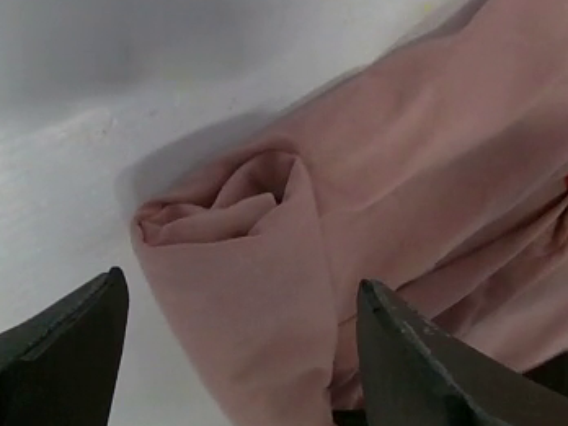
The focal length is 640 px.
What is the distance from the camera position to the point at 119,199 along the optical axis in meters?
0.212

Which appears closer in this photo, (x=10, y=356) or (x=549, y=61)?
(x=10, y=356)

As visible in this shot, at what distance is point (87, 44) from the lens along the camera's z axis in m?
0.184

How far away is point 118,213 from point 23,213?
30 mm

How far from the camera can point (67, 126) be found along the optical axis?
19.3 cm

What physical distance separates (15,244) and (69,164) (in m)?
0.033

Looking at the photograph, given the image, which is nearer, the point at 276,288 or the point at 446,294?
the point at 276,288

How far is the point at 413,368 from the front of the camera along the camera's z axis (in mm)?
95

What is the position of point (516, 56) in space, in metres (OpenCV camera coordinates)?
(0.085, -0.057, 0.235)

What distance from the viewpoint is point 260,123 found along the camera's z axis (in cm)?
21.9

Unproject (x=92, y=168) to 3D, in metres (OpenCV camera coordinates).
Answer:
(-0.061, -0.014, 0.203)

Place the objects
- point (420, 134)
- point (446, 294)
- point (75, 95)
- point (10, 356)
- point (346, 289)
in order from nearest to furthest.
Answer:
point (10, 356) → point (75, 95) → point (420, 134) → point (346, 289) → point (446, 294)

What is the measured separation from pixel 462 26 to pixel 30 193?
16.0 cm

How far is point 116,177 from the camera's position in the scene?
0.208m

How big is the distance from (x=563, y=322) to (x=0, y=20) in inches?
11.29

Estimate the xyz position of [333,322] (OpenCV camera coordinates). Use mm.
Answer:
(19, 42, 247)

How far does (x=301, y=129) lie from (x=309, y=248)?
0.136 ft

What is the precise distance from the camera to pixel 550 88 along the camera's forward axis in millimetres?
248

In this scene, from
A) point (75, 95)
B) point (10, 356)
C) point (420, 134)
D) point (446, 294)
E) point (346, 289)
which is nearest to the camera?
point (10, 356)

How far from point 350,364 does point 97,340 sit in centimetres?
16.8

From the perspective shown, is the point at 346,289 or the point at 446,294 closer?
the point at 346,289

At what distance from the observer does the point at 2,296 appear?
212 millimetres

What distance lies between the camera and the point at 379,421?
121 mm
